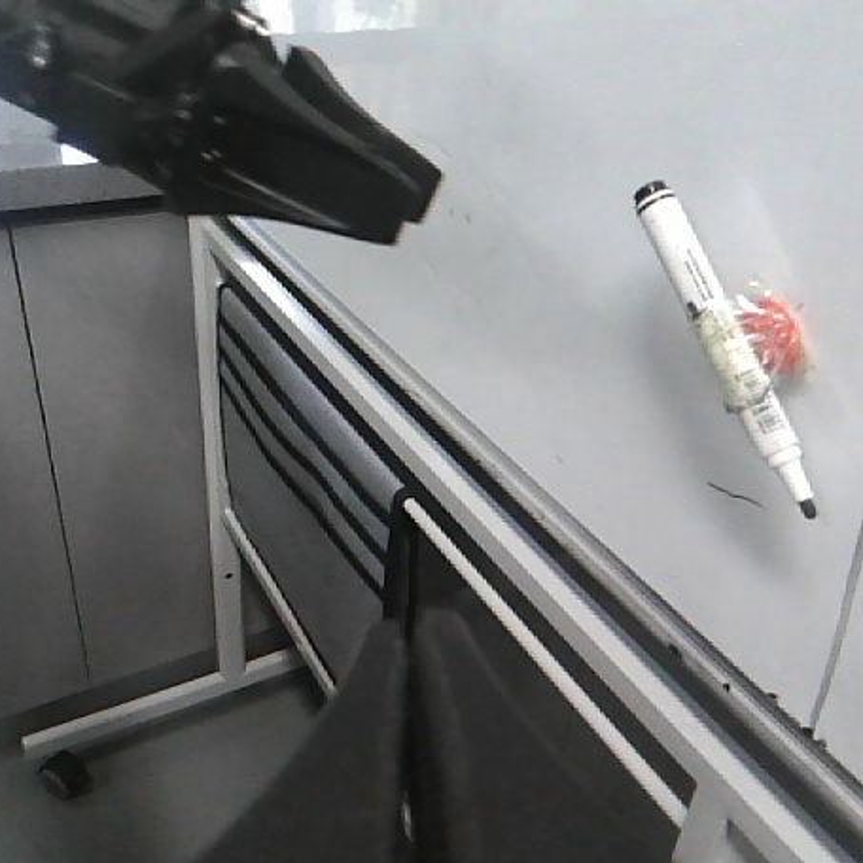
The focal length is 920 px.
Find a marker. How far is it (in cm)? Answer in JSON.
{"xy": [748, 392], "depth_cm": 33.2}
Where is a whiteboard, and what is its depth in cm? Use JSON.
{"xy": [833, 140], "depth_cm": 30.2}
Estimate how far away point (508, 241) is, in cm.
47.6
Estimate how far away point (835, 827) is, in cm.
37.4
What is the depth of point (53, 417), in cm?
101.8
